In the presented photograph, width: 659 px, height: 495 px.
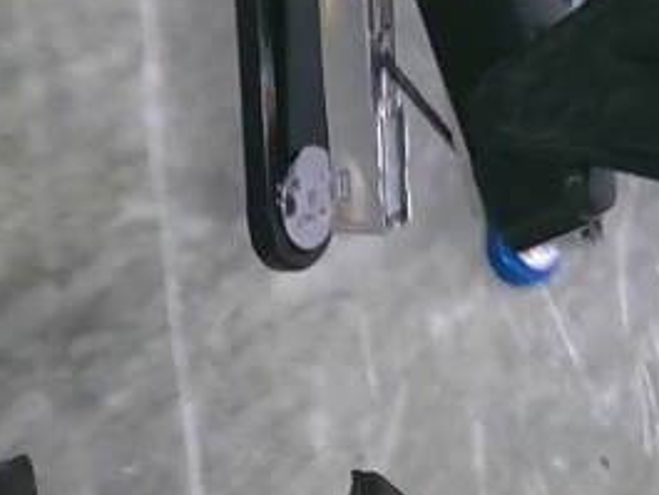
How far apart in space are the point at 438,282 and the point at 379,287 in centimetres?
2.8

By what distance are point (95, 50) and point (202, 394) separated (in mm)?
116

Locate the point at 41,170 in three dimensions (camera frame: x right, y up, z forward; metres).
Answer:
(-0.089, 0.024, 0.298)

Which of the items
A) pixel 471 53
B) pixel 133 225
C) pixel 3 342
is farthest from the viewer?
pixel 133 225

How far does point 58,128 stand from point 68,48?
2.5cm

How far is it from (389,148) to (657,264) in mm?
242

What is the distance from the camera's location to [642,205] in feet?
1.488

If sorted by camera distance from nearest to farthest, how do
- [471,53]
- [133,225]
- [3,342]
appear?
[471,53] → [3,342] → [133,225]

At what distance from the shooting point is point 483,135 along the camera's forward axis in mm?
228

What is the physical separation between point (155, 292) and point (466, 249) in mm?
135

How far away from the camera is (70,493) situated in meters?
0.292

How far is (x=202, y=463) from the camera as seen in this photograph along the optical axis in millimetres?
319

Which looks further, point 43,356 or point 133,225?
point 133,225

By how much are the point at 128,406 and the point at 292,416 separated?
6.3 cm

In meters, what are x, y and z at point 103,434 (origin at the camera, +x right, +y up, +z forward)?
(-0.072, -0.059, 0.300)

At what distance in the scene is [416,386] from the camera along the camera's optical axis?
1.224 feet

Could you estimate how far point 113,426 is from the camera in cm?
30.2

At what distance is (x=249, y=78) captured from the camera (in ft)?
0.844

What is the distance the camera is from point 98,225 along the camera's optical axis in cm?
30.7

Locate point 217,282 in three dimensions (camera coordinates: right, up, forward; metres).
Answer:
(-0.038, -0.012, 0.329)

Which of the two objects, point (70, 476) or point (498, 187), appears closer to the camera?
point (498, 187)

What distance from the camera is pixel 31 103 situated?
0.979 feet

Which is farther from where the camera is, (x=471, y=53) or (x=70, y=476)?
(x=70, y=476)
